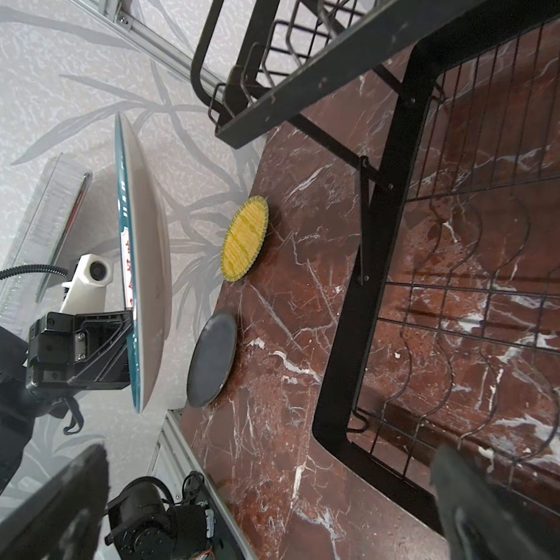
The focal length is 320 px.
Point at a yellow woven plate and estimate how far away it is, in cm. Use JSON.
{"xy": [245, 238], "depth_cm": 70.9}
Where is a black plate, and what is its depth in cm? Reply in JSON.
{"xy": [213, 357], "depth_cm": 66.4}
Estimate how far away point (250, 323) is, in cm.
60.2
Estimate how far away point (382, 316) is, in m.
0.374
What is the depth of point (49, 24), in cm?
62.7
